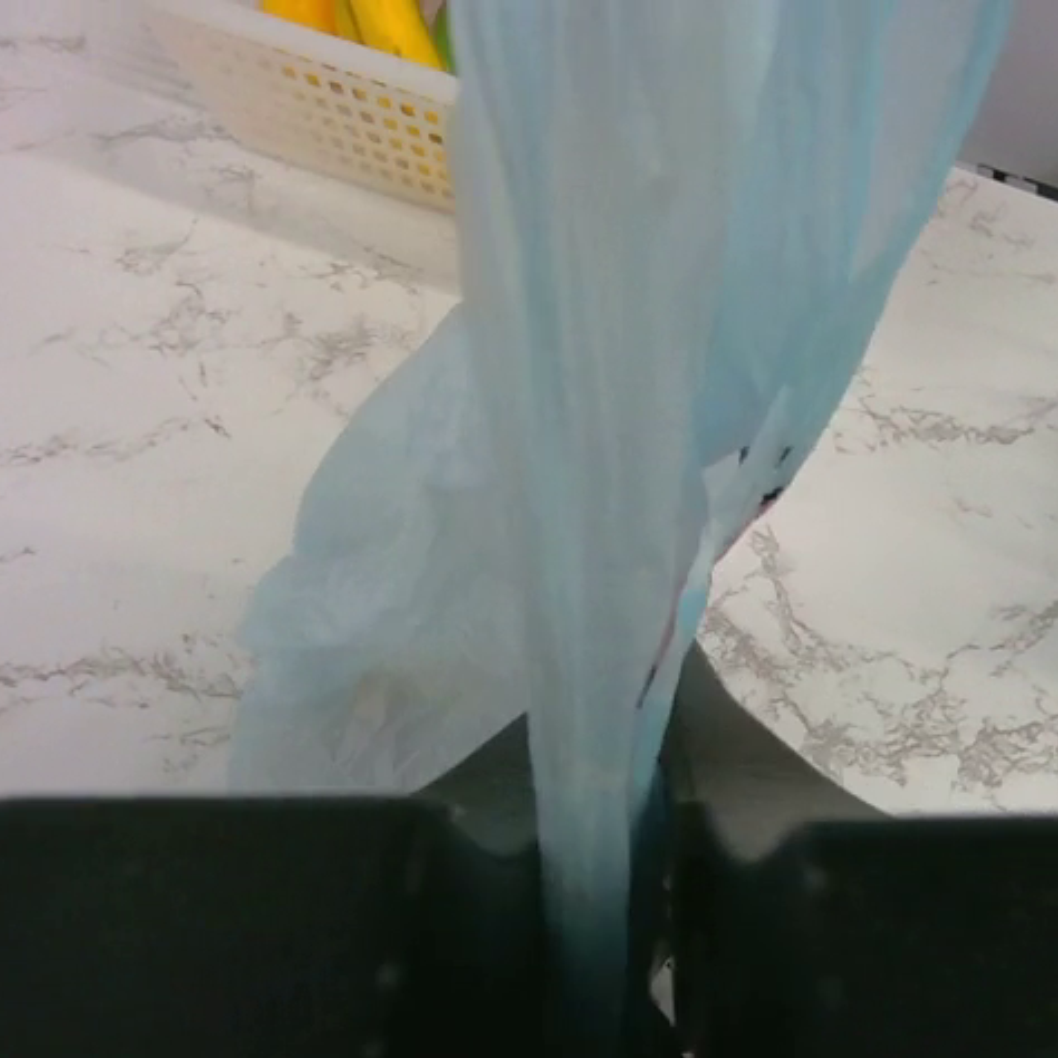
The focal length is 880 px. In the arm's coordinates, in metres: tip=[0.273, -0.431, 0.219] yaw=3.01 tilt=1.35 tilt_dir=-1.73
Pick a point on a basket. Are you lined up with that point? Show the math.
Basket: pixel (309, 99)
Going straight down, the gripper lands at: (578, 833)
Offset right in the picture ≈ -0.130 m
Offset up in the picture ≈ 0.286 m
Picture right, in the arm's axes = (cos(yaw), sin(yaw)) = (cos(3.01), sin(3.01)) = (-0.991, 0.131)
Picture up, in the arm's axes = (-sin(yaw), cos(yaw)) = (-0.131, -0.991)
Move = offset right × picture right + offset up × picture up = -0.130 × (-0.991, 0.131) + 0.286 × (-0.131, -0.991) = (0.091, -0.300) m
New position = tip + move = (0.273, -0.431) + (0.091, -0.300) = (0.364, -0.731) m
Distance to move = √(0.091² + (-0.300)²) = 0.313 m
Lined up (within 0.02 m)? 0.313 ≥ 0.02, so no
